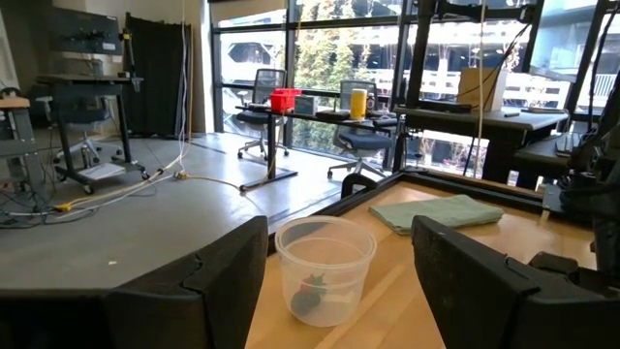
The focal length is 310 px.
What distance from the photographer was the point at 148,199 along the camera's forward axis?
2648 millimetres

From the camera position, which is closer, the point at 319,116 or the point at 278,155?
the point at 319,116

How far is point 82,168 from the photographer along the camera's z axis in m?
3.004

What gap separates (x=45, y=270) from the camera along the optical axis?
1680mm

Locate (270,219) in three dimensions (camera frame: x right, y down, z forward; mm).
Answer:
(-320, 318, 2377)

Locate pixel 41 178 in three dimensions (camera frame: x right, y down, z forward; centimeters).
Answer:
(-207.3, 1.0, 236.4)

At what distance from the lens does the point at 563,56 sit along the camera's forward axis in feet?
3.726

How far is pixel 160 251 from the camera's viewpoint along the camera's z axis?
191.5 cm

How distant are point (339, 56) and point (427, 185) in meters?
3.161

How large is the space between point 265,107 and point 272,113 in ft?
0.360

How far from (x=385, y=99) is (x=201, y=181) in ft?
7.016

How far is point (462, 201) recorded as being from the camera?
66.9cm

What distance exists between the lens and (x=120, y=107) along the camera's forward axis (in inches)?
117.73

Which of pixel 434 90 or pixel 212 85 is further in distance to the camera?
pixel 212 85

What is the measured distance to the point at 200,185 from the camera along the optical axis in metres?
2.991

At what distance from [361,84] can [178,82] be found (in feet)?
9.986

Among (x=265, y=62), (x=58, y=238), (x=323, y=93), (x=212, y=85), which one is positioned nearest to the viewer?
(x=58, y=238)
